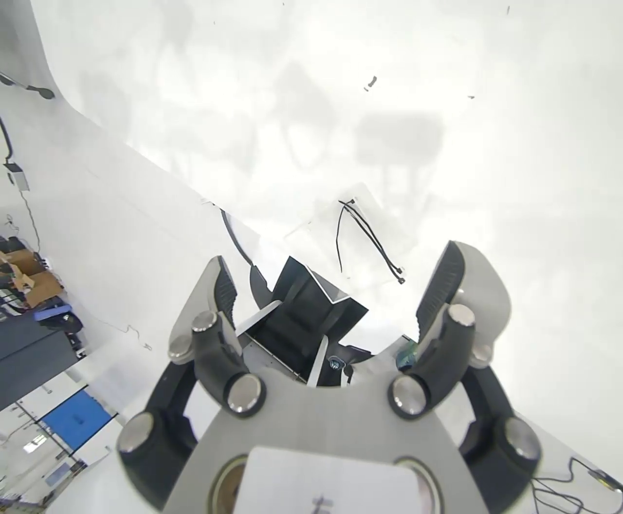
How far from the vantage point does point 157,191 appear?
1.413 m

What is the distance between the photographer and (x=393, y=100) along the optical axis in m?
0.179

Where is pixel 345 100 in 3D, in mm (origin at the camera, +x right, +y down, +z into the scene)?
(13, -124, 193)

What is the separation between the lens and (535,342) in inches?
8.42

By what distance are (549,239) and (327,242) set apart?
0.200 m

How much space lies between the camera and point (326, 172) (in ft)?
0.743

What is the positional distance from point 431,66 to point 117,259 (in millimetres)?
2820

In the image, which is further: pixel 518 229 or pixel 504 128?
pixel 518 229

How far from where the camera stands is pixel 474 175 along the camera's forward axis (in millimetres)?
178

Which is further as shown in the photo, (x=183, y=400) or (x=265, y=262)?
(x=265, y=262)

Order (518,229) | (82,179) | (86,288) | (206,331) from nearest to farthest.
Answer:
(206,331), (518,229), (82,179), (86,288)

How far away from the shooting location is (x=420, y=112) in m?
0.175

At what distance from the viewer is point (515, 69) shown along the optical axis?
0.478 ft

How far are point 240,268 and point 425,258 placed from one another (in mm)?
1357

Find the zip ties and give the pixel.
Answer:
(370, 243)

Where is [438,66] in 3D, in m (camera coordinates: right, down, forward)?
(0.080, -0.128, 0.160)

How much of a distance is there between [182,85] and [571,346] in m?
0.487

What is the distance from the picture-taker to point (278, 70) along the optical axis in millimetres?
205
